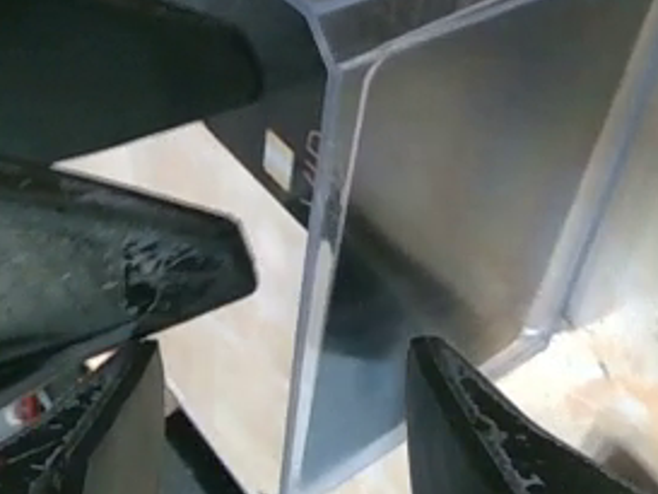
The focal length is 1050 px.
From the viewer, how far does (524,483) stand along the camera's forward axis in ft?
0.303

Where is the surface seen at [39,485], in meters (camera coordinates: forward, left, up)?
(0.090, 0.025, -0.021)

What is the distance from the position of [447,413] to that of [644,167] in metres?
0.065

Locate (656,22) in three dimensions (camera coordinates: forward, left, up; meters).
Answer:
(0.146, -0.046, 0.032)

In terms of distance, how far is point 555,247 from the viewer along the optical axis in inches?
6.88

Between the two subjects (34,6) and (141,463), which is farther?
(34,6)

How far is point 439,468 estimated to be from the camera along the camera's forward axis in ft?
0.380

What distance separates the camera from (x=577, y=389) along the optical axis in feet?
0.634

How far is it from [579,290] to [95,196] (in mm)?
90

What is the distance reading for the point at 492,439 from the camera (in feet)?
0.341

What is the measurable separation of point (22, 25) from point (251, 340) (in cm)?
15.9

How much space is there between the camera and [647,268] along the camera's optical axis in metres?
0.167

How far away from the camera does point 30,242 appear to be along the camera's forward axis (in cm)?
13.2

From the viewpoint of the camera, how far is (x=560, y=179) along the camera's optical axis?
161 mm

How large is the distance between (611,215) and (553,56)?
0.042 meters

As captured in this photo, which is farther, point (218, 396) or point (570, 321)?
point (218, 396)

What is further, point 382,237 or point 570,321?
point 570,321
